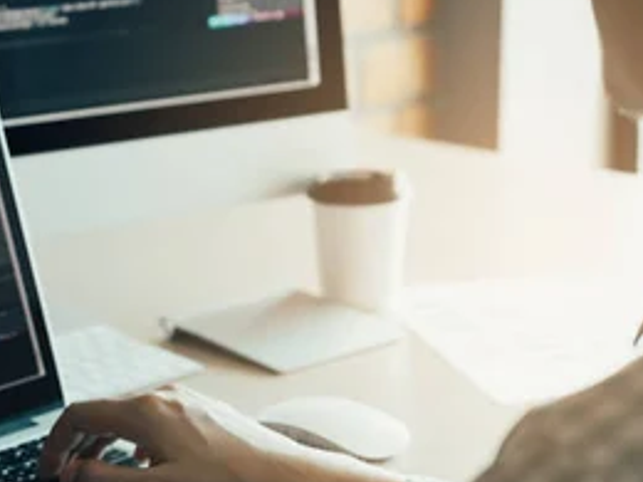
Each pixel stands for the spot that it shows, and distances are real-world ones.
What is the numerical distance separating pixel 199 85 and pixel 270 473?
0.48 meters

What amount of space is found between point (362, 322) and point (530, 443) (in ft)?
2.48

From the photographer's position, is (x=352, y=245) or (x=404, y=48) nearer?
(x=352, y=245)

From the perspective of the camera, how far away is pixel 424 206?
5.67ft

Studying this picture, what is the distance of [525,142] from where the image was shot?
2615mm

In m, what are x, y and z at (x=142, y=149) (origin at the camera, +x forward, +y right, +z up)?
(1.39, -0.14, 0.07)

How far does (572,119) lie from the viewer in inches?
104

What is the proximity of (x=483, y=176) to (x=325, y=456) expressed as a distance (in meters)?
0.83

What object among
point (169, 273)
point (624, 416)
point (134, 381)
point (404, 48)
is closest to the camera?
point (624, 416)

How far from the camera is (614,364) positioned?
1.32 meters

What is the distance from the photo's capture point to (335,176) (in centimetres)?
143

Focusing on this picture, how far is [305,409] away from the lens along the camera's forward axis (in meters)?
1.16

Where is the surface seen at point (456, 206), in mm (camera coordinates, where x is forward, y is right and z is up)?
(1729, 131, 33)

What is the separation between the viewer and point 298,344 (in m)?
1.33

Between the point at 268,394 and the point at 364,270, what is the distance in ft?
0.66

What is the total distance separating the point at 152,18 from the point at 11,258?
30 centimetres

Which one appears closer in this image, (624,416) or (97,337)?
(624,416)

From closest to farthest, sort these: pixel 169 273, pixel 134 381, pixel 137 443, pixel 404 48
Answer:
pixel 137 443
pixel 134 381
pixel 169 273
pixel 404 48

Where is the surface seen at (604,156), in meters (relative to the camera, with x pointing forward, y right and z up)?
(2.71, 0.43, 0.13)

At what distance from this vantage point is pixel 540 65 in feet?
8.57

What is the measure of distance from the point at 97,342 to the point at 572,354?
0.36m

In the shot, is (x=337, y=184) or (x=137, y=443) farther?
(x=337, y=184)

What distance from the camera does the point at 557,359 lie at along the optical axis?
1321 mm
